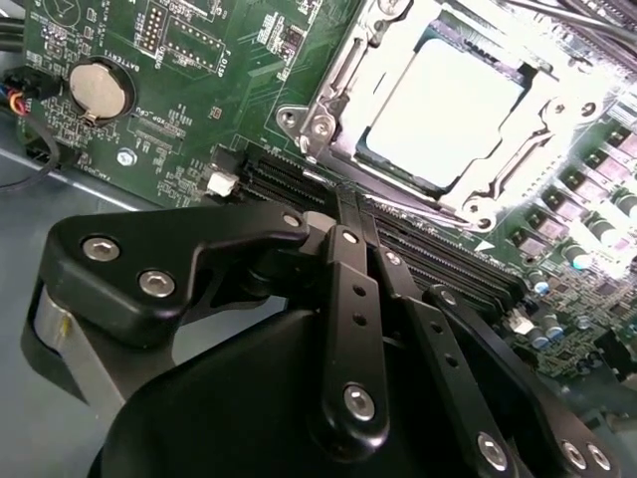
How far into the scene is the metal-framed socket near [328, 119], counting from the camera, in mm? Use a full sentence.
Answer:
Measured from the camera, the metal-framed socket near [328, 119] is 143 mm away.
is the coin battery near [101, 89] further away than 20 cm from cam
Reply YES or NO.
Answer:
NO.
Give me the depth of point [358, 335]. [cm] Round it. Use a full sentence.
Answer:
In camera coordinates, point [358, 335] has a depth of 8 cm.
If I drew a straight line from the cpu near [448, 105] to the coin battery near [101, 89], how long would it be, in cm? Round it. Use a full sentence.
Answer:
The straight-line distance between the cpu near [448, 105] and the coin battery near [101, 89] is 12 cm.
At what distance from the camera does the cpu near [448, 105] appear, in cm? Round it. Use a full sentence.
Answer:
Relative to the camera, the cpu near [448, 105] sits at a depth of 14 cm.
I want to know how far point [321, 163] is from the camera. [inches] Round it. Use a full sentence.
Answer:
The depth of point [321, 163] is 6 in.
